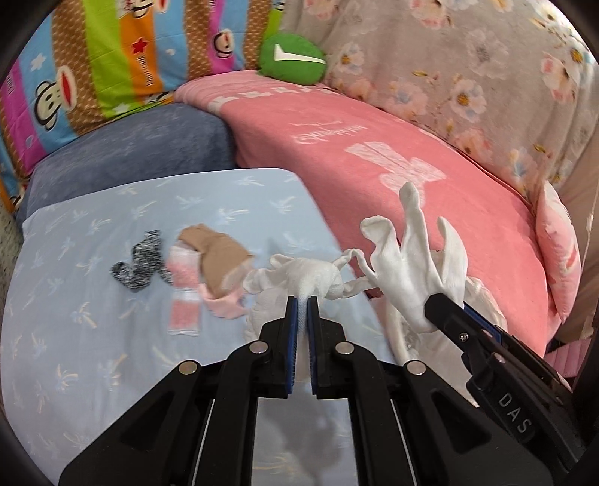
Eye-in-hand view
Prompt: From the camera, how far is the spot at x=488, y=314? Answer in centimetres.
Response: Roughly 30.6 cm from the viewpoint.

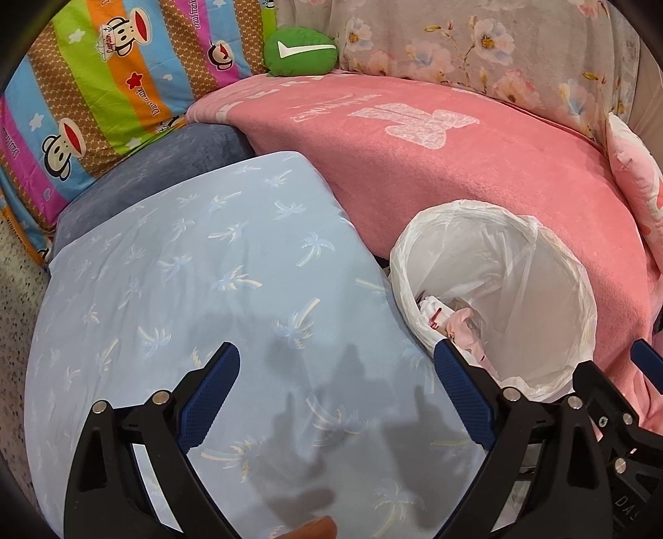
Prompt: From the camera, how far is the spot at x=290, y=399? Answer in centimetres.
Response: Roughly 17.9 cm from the viewpoint.

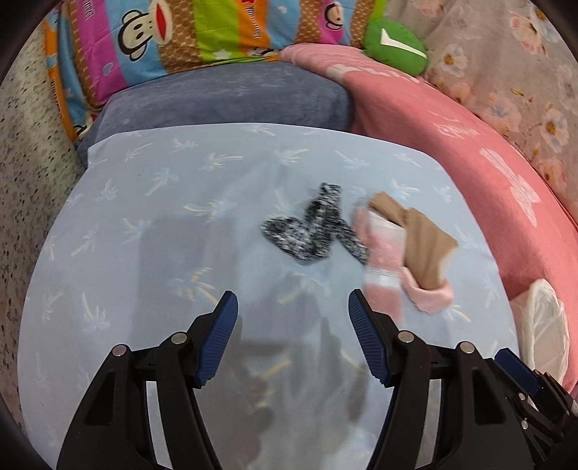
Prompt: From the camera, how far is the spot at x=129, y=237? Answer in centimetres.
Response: Roughly 18.7 cm from the viewpoint.

